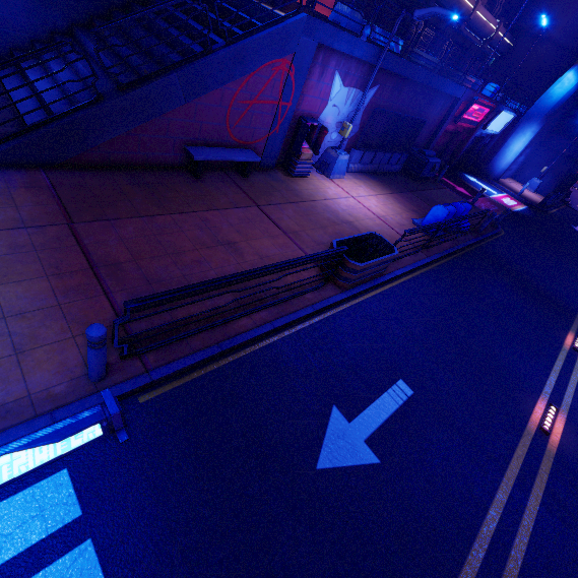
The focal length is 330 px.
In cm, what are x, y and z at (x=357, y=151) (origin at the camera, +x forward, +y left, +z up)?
(1466, -305, 620)

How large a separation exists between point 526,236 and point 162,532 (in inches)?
874

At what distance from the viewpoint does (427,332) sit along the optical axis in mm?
8646

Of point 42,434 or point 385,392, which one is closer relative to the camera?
point 42,434

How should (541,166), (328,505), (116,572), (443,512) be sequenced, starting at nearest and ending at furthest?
1. (116,572)
2. (328,505)
3. (443,512)
4. (541,166)

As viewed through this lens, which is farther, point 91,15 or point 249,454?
point 91,15

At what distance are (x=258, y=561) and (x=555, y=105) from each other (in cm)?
3247

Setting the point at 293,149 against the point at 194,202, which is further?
the point at 293,149

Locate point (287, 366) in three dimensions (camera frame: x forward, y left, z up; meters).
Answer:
(6.22, 0.03, -1.46)

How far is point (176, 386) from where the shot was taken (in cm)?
512

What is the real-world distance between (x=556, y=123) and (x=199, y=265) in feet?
114

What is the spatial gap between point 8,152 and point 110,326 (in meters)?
5.09

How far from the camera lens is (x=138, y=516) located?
12.6ft

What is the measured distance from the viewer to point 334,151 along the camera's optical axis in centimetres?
1338

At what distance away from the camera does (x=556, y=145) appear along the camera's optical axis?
1121 inches

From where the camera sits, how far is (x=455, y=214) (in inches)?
549

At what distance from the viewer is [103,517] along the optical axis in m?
3.72

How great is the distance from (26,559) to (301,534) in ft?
10.0

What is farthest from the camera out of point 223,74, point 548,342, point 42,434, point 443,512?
point 548,342

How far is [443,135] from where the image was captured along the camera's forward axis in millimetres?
21711

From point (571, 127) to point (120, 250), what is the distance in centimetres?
3715

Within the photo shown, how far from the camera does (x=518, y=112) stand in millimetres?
24861

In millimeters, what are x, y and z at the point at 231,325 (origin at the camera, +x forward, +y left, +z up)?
(6154, 1108, -690)
